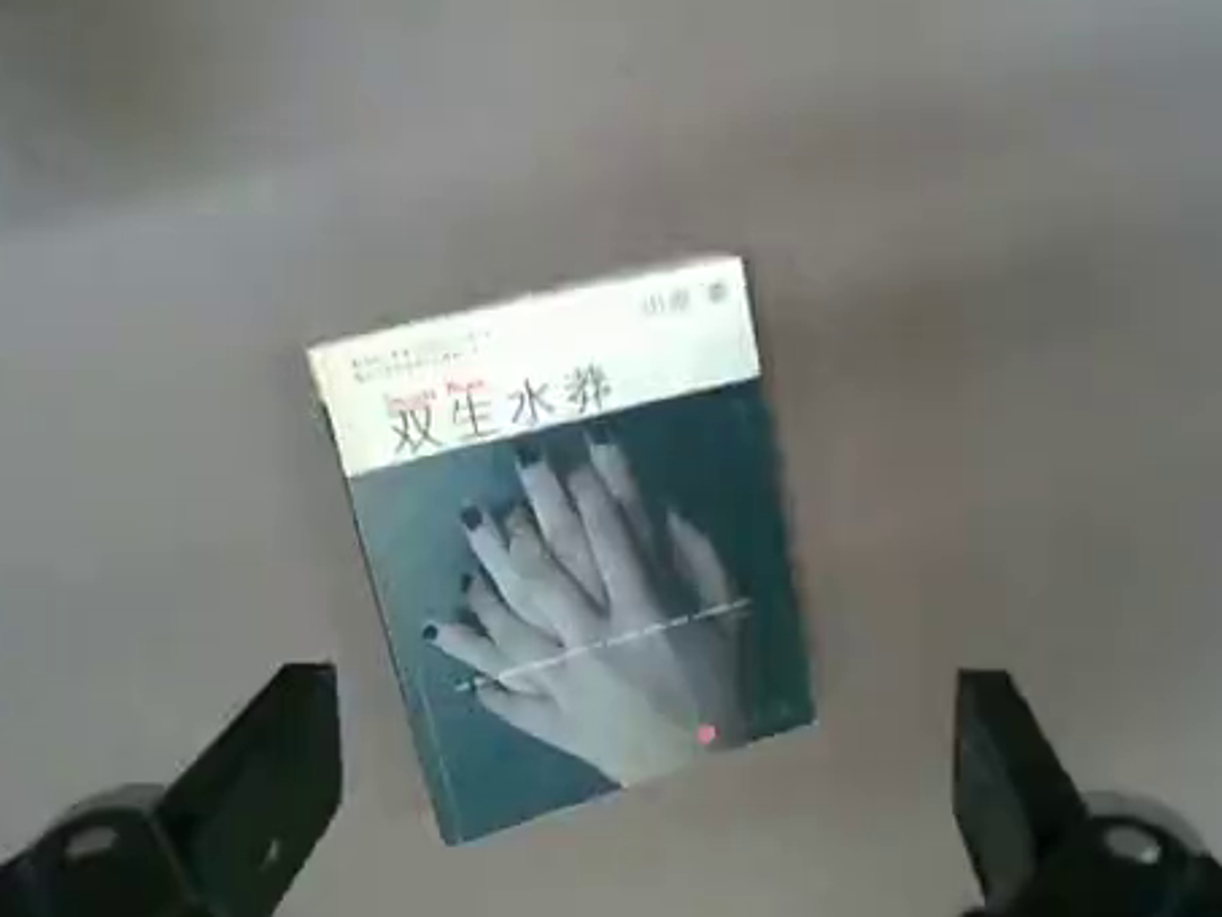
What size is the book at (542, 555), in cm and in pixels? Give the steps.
Actual size ≈ 16.5 cm
Edge pixels: (376, 597), (782, 496)
Size in the image = sqrt((782 - 376)^2 + (597 - 496)^2) = 418 px
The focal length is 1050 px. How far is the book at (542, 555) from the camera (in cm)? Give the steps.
Distance = focal length * actual size / size in the image = 1050 * 16.5 / 418 = 41.4 cm
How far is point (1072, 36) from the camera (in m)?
0.421
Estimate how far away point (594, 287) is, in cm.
39.9
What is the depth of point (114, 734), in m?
0.434
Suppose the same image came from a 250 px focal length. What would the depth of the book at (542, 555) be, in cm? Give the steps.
Distance = focal length * actual size / size in the image = 250 * 16.5 / 418 = 9.9 cm
